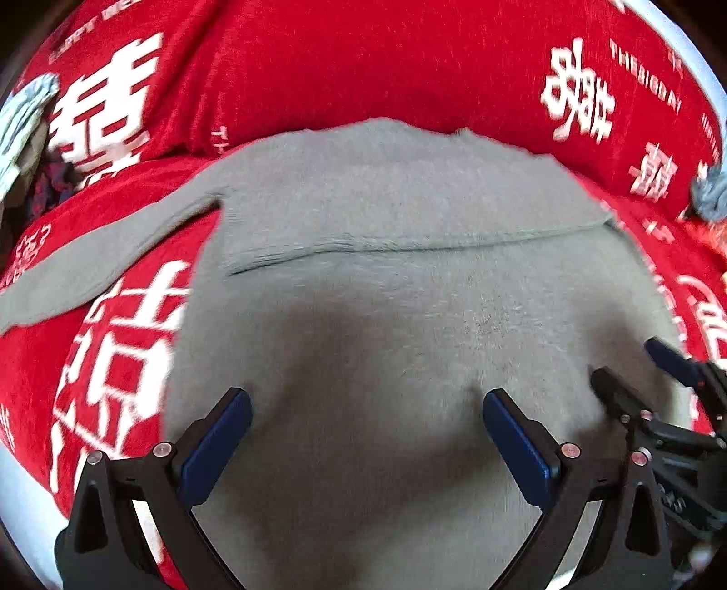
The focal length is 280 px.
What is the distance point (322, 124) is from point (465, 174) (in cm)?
23.9

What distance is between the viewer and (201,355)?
121mm

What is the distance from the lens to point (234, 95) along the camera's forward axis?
286mm

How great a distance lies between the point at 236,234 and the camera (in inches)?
6.50

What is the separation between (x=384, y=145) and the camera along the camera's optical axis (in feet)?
0.898

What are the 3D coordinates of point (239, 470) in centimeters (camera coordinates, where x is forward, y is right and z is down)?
(9.5, -5.3, 6.7)

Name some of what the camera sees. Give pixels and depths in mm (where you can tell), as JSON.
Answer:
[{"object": "red sofa cover", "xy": [364, 68], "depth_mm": 267}, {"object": "grey knitted sweater", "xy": [409, 282], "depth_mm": 150}, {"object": "grey-blue cloth", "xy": [711, 191]}]

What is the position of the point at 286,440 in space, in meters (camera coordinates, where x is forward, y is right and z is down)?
(0.103, -0.033, 0.054)

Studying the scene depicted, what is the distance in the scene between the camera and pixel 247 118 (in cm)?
32.1

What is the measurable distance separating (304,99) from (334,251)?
30.4 cm

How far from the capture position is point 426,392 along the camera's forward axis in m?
0.117

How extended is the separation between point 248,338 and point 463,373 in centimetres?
10.4

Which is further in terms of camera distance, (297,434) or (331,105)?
(331,105)

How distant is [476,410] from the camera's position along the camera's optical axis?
0.113 metres

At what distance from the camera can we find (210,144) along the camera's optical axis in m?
0.353

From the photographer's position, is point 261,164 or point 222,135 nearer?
point 261,164

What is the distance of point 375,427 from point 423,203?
0.161 metres

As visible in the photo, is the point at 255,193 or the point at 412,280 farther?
the point at 255,193
